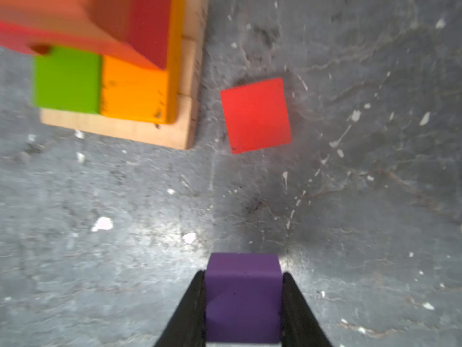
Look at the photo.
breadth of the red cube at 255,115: 3.0 cm
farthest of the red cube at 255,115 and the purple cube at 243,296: the red cube
